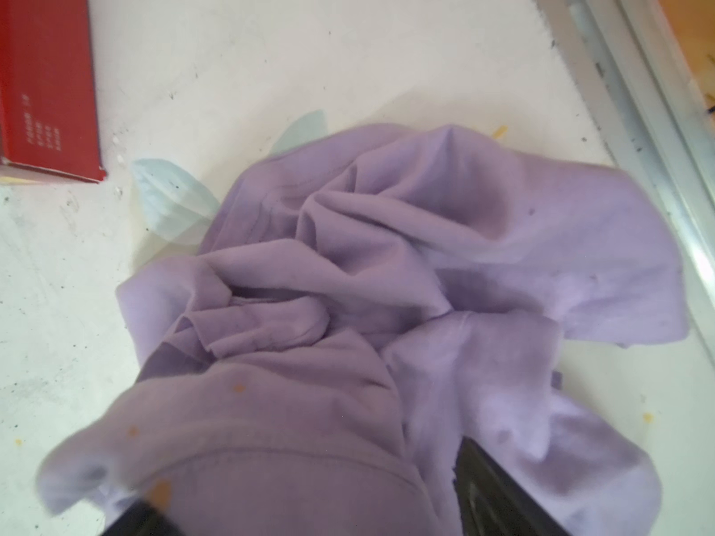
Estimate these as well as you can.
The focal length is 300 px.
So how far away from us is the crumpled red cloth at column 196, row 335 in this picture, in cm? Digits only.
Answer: no crumpled red cloth in this image
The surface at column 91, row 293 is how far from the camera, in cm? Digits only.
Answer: 15.6
